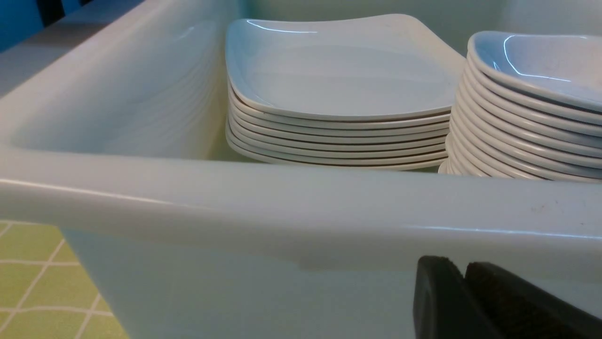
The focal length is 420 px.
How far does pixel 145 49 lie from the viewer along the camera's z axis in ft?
0.88

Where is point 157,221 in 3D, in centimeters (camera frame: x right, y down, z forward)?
(-4.2, 1.3, 12.1)

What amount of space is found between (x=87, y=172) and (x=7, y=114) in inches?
2.41

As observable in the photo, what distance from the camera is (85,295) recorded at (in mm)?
264

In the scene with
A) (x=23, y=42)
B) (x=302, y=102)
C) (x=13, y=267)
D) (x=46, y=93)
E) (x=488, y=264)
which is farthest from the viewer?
(x=23, y=42)

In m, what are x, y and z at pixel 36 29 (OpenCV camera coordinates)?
(-0.418, -0.227, 0.668)

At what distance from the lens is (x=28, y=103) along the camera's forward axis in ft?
0.57

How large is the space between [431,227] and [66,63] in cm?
19.0

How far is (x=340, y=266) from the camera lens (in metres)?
0.12

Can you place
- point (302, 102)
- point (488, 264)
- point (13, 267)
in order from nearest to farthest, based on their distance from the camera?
1. point (488, 264)
2. point (13, 267)
3. point (302, 102)

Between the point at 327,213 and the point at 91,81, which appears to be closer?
the point at 327,213

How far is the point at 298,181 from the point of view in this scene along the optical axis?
0.13m

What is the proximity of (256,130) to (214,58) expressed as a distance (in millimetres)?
114

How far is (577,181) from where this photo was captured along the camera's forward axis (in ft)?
0.75

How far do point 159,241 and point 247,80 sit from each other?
0.26 m

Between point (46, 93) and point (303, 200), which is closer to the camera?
point (303, 200)

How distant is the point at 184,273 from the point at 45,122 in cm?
8.3

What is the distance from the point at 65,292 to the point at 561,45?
0.37 m

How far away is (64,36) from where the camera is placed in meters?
0.62

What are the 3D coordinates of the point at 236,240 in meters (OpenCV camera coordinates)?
(-0.019, 0.019, 0.120)

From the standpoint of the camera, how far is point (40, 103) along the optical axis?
175mm

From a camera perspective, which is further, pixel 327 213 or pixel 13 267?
pixel 13 267

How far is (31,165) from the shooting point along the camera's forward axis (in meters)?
0.13
